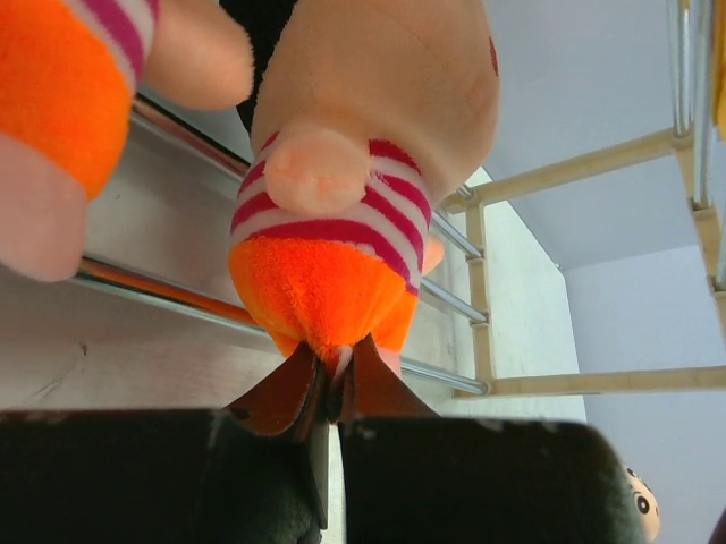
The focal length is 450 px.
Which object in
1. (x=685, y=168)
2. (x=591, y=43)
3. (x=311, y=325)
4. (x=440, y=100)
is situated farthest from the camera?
(x=591, y=43)

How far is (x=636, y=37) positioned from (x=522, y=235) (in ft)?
0.992

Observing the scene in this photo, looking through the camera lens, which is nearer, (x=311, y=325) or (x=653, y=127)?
(x=311, y=325)

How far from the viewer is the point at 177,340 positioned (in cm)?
16.7

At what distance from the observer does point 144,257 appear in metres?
0.162

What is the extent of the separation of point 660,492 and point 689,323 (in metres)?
0.316

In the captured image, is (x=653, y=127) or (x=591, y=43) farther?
(x=653, y=127)

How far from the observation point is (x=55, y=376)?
0.131 m

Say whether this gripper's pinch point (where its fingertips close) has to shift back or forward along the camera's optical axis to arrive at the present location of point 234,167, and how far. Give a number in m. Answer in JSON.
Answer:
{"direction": "forward", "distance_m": 0.028}

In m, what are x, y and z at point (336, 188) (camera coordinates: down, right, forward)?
(-0.022, -0.006, 0.112)

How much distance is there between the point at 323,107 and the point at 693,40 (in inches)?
6.41

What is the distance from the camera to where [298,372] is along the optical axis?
0.096 m

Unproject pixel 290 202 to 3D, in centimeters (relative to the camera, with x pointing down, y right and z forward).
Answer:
(-1.9, -1.8, 11.3)

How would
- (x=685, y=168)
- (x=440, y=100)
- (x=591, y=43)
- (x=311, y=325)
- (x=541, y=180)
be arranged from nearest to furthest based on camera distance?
(x=311, y=325)
(x=440, y=100)
(x=685, y=168)
(x=541, y=180)
(x=591, y=43)

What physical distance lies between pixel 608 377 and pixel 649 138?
0.591 ft

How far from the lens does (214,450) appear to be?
1.34 inches

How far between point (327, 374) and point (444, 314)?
0.951 feet

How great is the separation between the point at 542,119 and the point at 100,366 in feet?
1.792

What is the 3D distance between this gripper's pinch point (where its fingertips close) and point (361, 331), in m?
0.033

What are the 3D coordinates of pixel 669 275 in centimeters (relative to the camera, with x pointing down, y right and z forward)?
(-0.2, 62.1, 88.6)

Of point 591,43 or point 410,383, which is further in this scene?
point 591,43

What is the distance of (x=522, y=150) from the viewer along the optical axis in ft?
1.960

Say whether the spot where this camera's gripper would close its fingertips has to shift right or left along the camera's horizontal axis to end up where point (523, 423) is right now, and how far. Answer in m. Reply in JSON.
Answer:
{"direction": "right", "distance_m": 0.017}

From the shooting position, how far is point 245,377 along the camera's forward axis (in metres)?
0.191

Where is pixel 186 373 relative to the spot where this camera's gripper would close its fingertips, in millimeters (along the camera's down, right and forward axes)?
(19, -61, 18)

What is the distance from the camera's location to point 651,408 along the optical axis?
0.839m

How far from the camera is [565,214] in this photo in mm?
763
